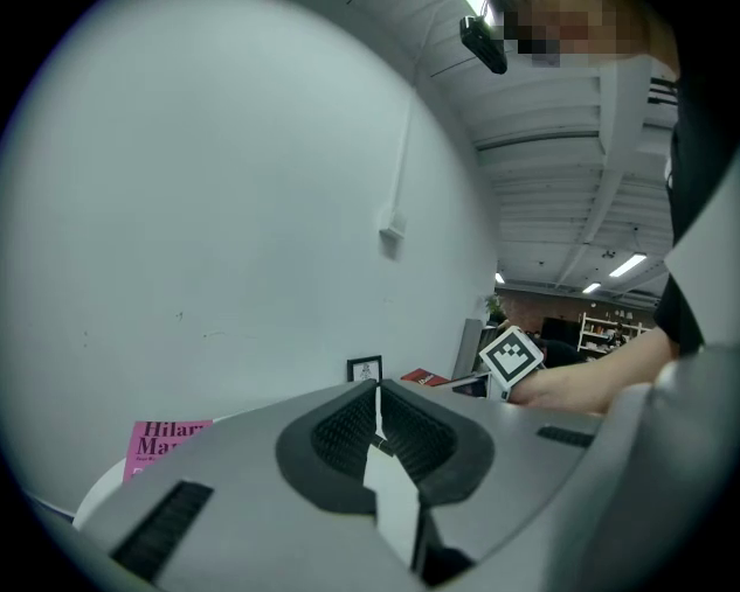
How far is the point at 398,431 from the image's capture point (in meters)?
0.08

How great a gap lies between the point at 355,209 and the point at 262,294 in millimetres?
353

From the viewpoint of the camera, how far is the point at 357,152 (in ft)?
1.52

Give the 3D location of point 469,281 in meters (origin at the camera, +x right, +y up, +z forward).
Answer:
(0.740, 0.105, 1.210)

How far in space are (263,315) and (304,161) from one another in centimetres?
39.7

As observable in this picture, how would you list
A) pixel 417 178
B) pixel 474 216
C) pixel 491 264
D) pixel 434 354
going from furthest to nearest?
pixel 491 264 > pixel 474 216 > pixel 434 354 > pixel 417 178

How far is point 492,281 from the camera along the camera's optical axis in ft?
5.92

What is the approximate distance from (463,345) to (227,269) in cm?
146.2

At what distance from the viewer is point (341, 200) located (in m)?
0.46

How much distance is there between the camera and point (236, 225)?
12.09 inches

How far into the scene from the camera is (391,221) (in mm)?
538

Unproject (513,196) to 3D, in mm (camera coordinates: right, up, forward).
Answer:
(1845, 1280, 1709)

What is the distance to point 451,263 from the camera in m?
0.96

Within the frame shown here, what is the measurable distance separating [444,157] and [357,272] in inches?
35.94

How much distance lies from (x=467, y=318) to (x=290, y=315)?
129.5cm

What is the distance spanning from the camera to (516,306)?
487.1 centimetres

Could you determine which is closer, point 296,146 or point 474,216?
point 296,146

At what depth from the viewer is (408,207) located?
65.2 centimetres

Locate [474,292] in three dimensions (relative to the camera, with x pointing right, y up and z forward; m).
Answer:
(0.854, 0.028, 1.325)

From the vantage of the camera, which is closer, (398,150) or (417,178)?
(398,150)

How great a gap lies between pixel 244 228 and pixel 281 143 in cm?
23.3

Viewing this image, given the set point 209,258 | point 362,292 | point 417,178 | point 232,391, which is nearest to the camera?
point 209,258

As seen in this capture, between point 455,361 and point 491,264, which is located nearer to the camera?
point 455,361
